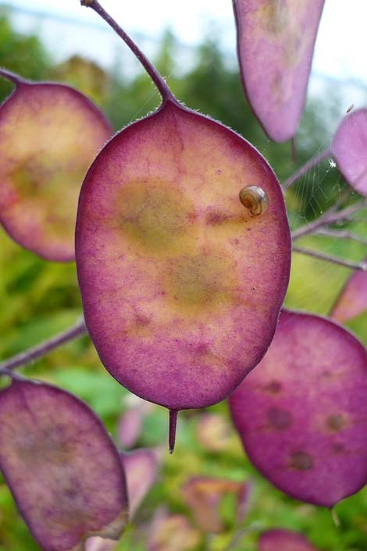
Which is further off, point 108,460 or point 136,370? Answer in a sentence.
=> Looking at point 108,460 and point 136,370, the one further back is point 108,460.
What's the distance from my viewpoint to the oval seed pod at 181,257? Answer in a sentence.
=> Seen from the camera, the oval seed pod at 181,257 lies at a depth of 0.141 meters.
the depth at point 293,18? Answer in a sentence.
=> The range from the camera to point 293,18 is 0.159 meters.
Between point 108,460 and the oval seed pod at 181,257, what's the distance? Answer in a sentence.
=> Point 108,460 and the oval seed pod at 181,257 are 0.044 meters apart.
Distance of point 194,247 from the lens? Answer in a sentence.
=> Point 194,247 has a depth from the camera of 0.141 meters.
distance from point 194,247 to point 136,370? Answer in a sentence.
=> Point 194,247 and point 136,370 sit about 0.020 meters from each other.
